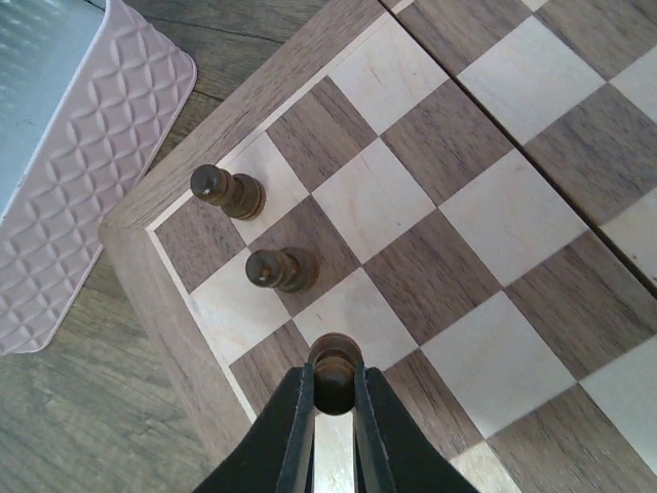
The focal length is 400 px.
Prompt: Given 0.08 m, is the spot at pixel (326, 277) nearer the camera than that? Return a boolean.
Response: False

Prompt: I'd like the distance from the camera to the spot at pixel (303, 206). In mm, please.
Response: 138 mm

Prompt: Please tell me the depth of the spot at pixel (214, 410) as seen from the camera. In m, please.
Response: 0.141 m

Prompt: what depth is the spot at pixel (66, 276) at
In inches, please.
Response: 7.4 in

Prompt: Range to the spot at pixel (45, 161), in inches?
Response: 6.0 in

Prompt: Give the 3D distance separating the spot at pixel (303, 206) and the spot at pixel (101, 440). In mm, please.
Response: 151 mm

